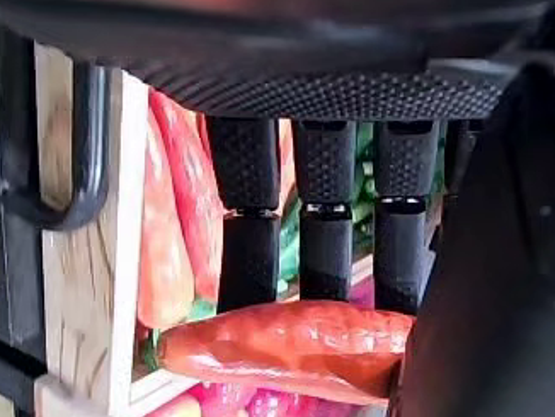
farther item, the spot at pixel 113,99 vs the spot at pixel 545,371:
The spot at pixel 113,99
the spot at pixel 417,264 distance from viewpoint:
0.158 m
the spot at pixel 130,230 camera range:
0.298 m
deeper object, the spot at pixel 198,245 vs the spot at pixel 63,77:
The spot at pixel 198,245
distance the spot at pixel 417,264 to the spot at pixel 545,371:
0.106 m
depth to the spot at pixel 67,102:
0.279 m
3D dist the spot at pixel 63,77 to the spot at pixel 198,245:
0.117 m
